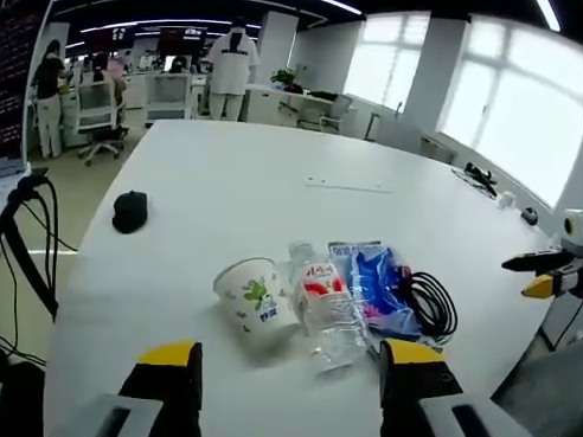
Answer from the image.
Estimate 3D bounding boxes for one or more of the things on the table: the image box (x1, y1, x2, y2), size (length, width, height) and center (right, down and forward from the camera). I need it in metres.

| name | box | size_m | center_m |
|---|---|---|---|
| white paper cup | [213, 257, 299, 349] | [0.084, 0.059, 0.065] | [-0.036, 0.094, 0.239] |

